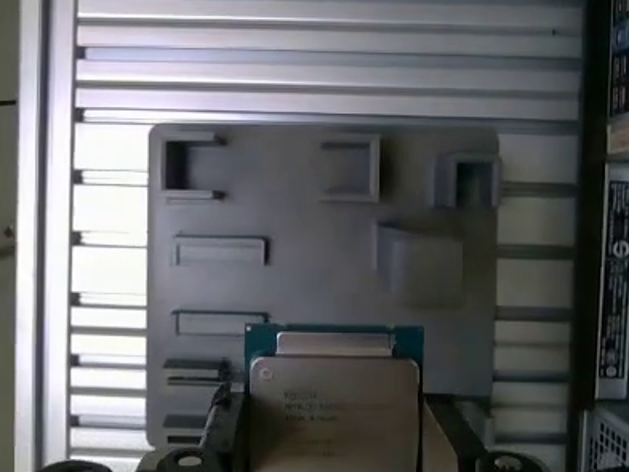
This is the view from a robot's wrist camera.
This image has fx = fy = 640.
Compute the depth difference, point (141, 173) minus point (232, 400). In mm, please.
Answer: ~245 millimeters.
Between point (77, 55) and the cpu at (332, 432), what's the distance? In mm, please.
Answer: ~328 millimeters.
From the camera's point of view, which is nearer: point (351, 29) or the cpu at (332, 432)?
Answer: The cpu at (332, 432).
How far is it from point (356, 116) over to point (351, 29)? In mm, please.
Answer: ~54 millimeters.
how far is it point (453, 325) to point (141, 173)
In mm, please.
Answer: ~219 millimeters.
